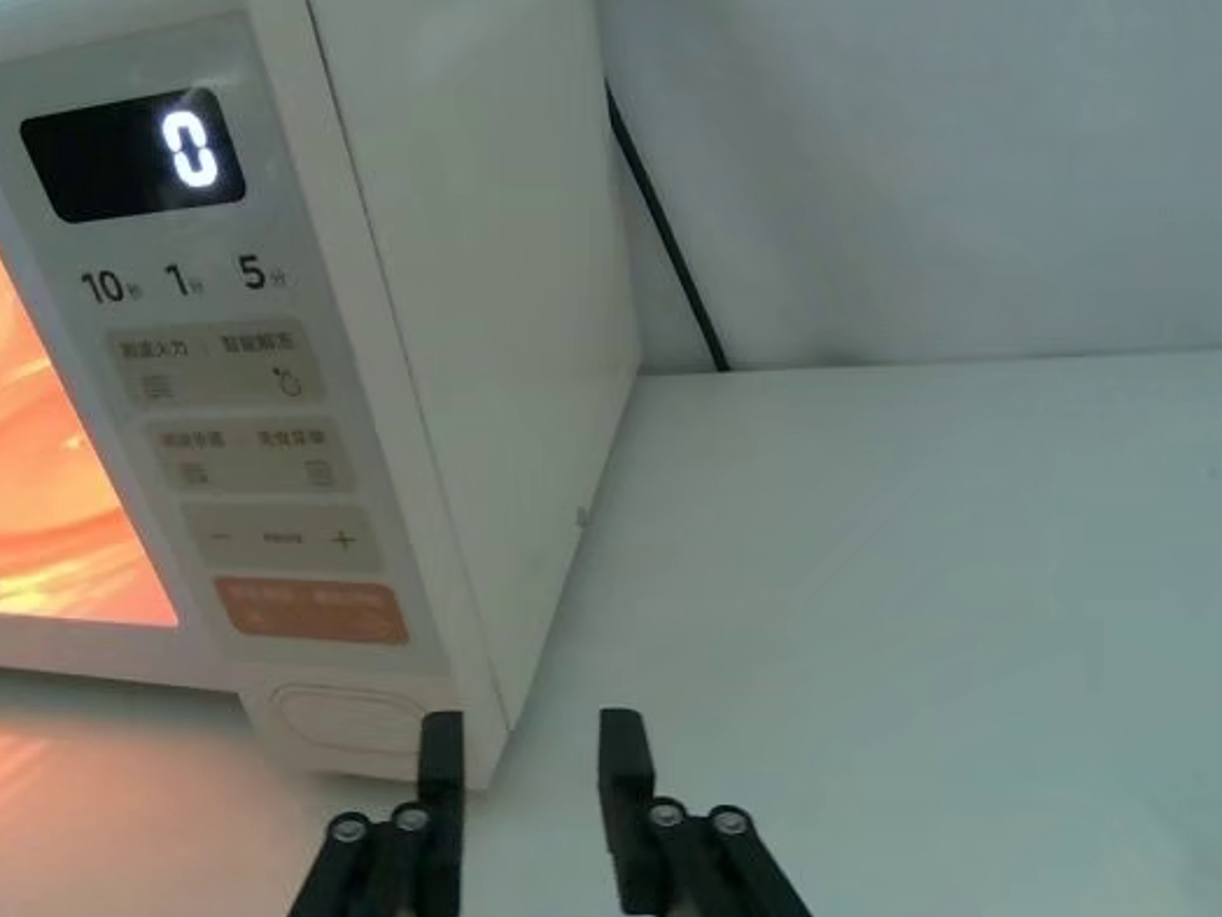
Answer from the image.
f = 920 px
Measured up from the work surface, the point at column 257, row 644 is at 2.9 inches.
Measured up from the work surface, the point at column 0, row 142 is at 9.0 inches.
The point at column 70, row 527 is 1.9 inches above the work surface.
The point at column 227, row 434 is 5.9 inches above the work surface.
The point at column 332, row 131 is 8.5 inches above the work surface.
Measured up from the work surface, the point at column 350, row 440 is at 5.8 inches.
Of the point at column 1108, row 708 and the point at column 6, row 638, the point at column 1108, row 708 is lower.
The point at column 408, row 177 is 7.8 inches above the work surface.
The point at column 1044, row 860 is 0.0 inches above the work surface.
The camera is 9.9 inches above the work surface.
